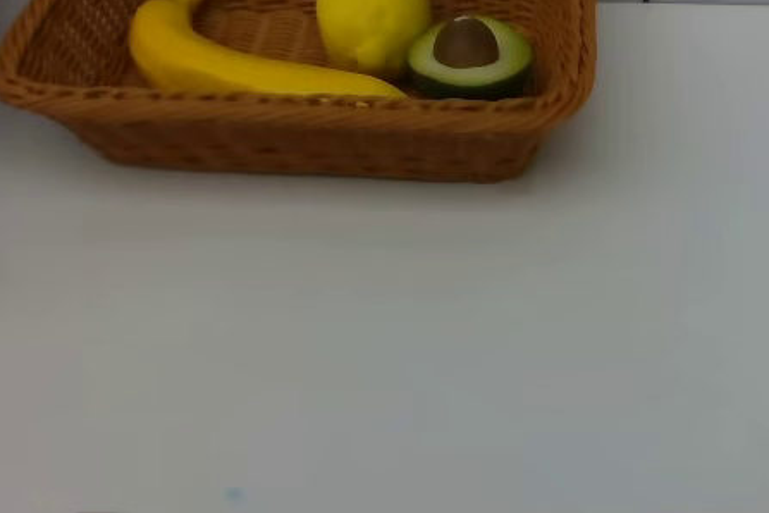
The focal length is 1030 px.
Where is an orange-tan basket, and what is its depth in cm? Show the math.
Pixel: (301, 140)
Edges: (7, 32), (596, 49)
Size in the image = sqrt((596 - 7)^2 + (49 - 32)^2) = 589 px
Physical size: about 29.8 cm
Distance = focal length * physical size / size in the image = 1030 * 29.8 / 589 = 52.1 cm
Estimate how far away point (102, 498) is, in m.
0.419
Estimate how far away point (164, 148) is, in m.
0.532
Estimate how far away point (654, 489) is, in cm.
42.0
